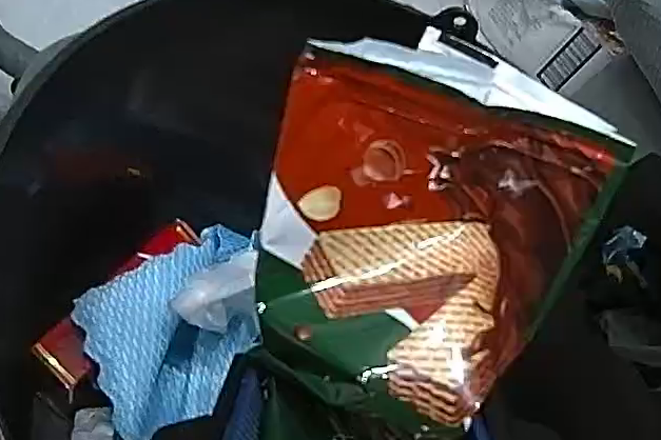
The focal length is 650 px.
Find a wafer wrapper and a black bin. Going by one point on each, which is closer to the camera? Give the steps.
Wafer wrapper: pixel (440, 193), depth ≈ 10.2 cm
Black bin: pixel (153, 97), depth ≈ 19.5 cm
Compare the depths: 10.2 < 19.5
Closer: wafer wrapper
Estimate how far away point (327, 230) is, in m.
0.10
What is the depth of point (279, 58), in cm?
21.7
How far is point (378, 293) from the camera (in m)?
0.10
